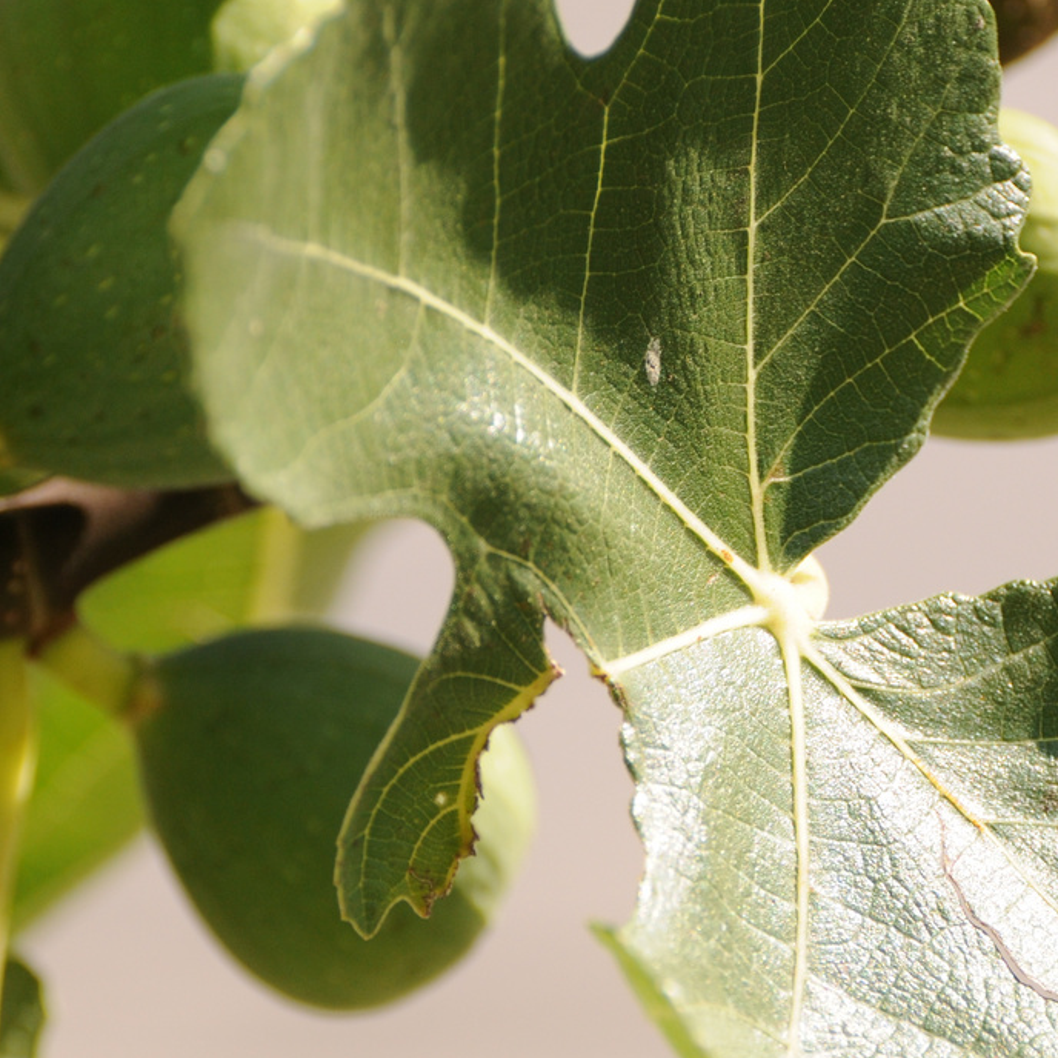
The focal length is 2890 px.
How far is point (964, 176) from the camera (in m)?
0.270
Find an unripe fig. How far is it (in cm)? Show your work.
Pixel: (100, 305)
Opposite edges: (71, 474), (146, 99)
Span in pixels = √((146 − 71)² + (474 − 99)²) = 382 px
True span ≈ 4.0 cm
Depth = focal length × true span / span in pixels = 2890 × 4.0 / 382 = 30.3 cm
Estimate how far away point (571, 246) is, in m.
0.257
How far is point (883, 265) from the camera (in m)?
0.273
